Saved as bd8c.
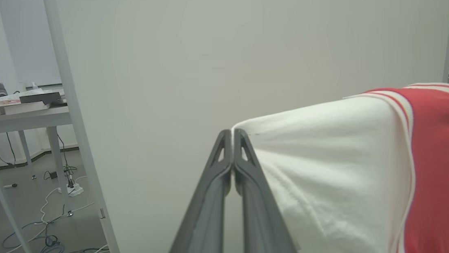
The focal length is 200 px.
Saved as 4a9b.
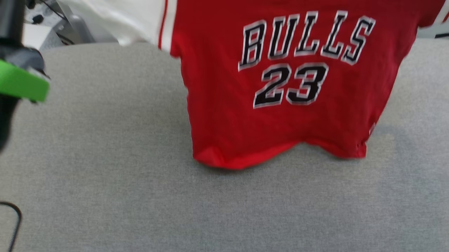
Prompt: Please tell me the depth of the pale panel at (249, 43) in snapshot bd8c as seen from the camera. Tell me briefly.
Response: Close to 499mm.

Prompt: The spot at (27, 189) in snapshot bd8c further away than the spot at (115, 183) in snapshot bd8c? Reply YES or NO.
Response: YES

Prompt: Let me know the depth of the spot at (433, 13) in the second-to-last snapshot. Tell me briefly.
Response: About 585mm from the camera.

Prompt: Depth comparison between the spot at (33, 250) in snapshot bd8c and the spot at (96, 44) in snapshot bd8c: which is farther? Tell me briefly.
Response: The spot at (33, 250) in snapshot bd8c, I'd say.

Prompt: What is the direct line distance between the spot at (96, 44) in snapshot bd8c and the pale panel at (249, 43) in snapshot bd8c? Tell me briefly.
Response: Roughly 346mm.

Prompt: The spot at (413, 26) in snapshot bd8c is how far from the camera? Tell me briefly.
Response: 588mm or so.

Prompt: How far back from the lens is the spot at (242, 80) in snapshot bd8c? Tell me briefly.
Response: Roughly 532mm from the viewpoint.

